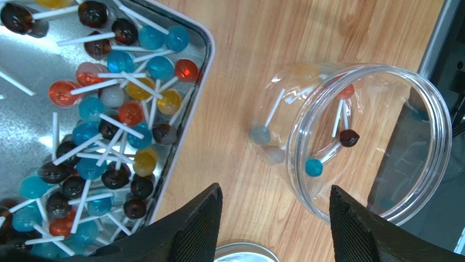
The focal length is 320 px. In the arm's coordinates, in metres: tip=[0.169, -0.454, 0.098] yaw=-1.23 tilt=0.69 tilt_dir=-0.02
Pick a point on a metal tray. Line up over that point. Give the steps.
Metal tray: pixel (8, 124)
Going straight down, the gripper lands at: (242, 148)
Error right in the image ≈ -0.137 m
Error up in the image ≈ 0.024 m
Image right, in the arm's axes = (cos(yaw), sin(yaw)) = (cos(-1.23), sin(-1.23)) = (0.334, -0.942)
Image up, in the arm's axes = (-sin(yaw), cos(yaw)) = (0.942, 0.334)
Move = error right × image right + error up × image up = -0.137 × (0.334, -0.942) + 0.024 × (0.942, 0.334) = (-0.023, 0.137) m
New position = tip + move = (0.169, -0.454) + (-0.023, 0.137) = (0.146, -0.317) m
Length of the move = √((-0.023)² + 0.137²) = 0.139 m
Lined up already (within 0.02 m)? 0.139 ≥ 0.02, so no
